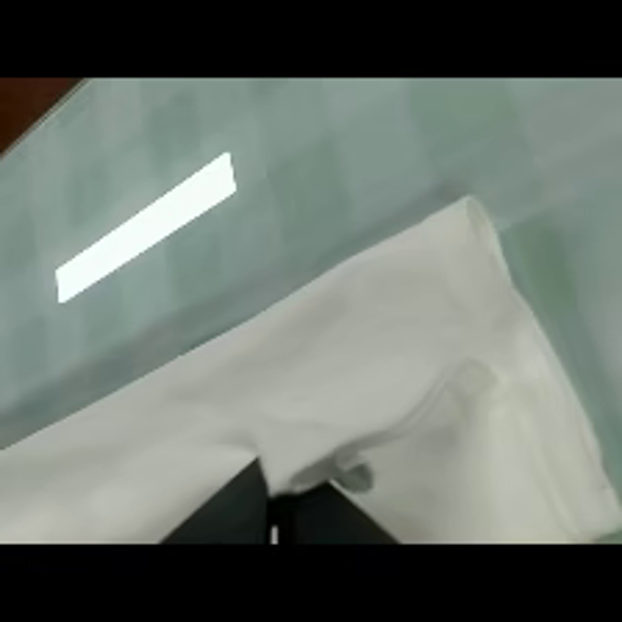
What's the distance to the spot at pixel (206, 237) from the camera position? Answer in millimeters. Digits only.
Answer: 360
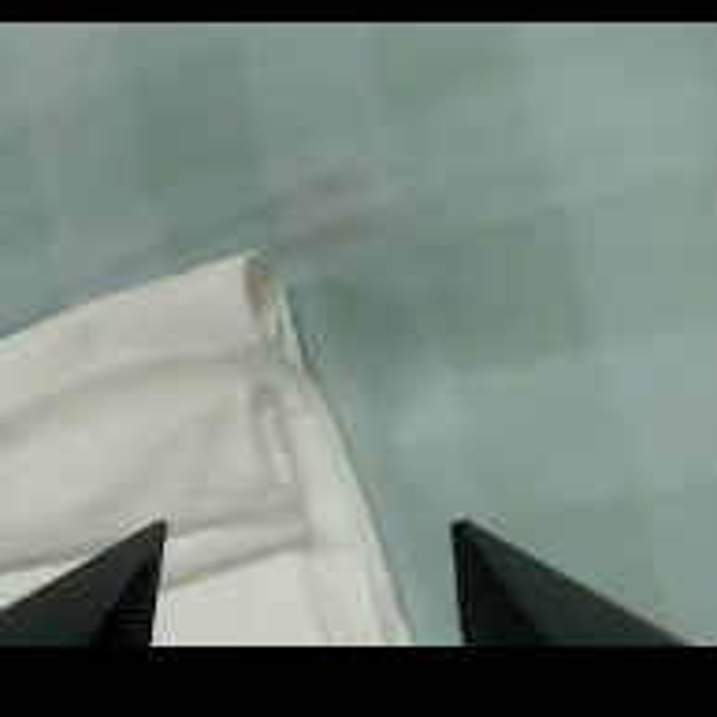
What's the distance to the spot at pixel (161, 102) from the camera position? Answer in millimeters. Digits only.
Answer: 279
